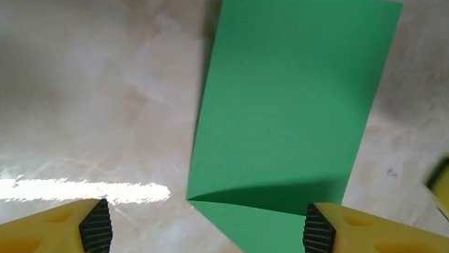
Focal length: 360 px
Along the approach axis only, how far from the fingertips to the green paper sheet seen at (300, 53)? Give it in cm. No need to be exact. Use a full sentence.
Along the tool axis, the green paper sheet seen at (300, 53) sits beyond the tool tip by 8 cm.
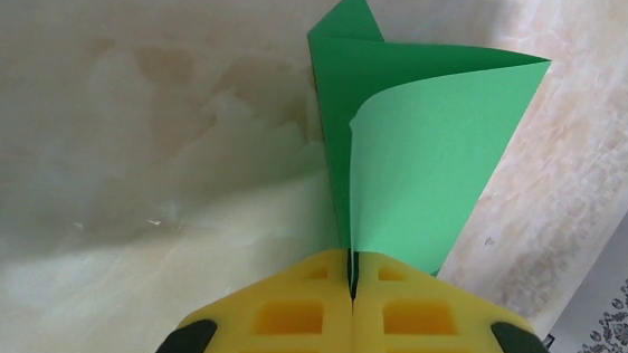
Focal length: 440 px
Along the approach axis only, how far from the fingertips to the green paper sheet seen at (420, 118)? Give it in cm. No need to be exact. Use a full sentence.
Along the tool axis, the green paper sheet sits beyond the tool tip by 3 cm.
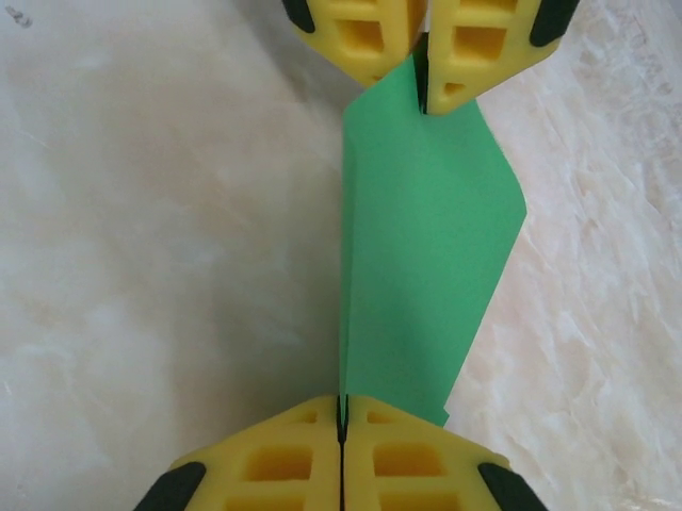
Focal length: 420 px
Along the approach axis only, how far from the fingertips to the creased green paper sheet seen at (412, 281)? Give it in cm. No need to be exact. Use a full sentence.
Along the tool axis, the creased green paper sheet sits beyond the tool tip by 4 cm.
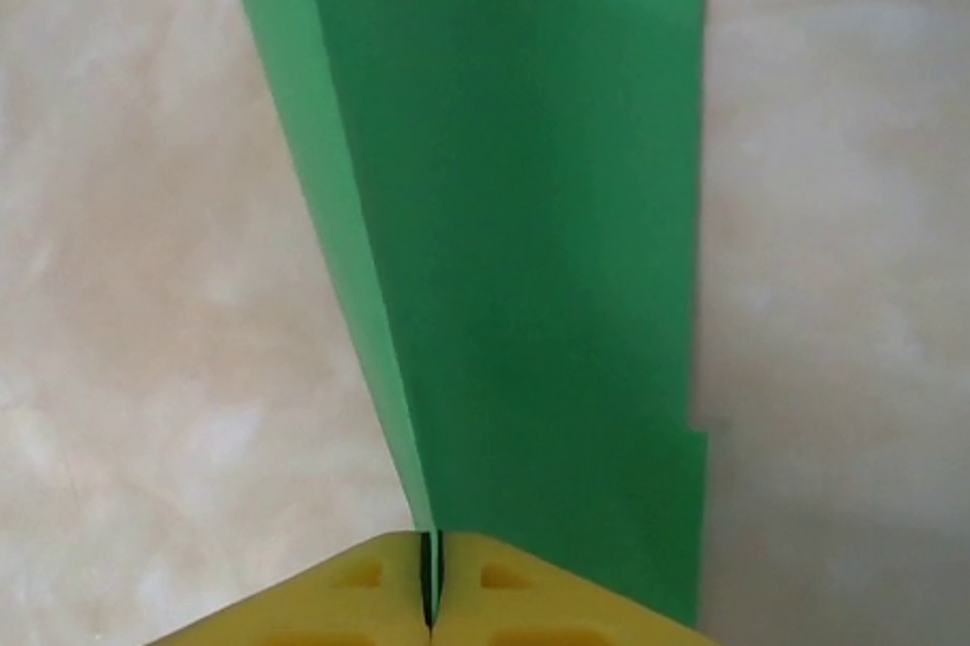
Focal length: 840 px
Along the approach axis only, how far from the fingertips to the creased green paper sheet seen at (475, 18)? Give it in cm. No need to be exact. Use a full sentence.
Along the tool axis, the creased green paper sheet sits beyond the tool tip by 7 cm.
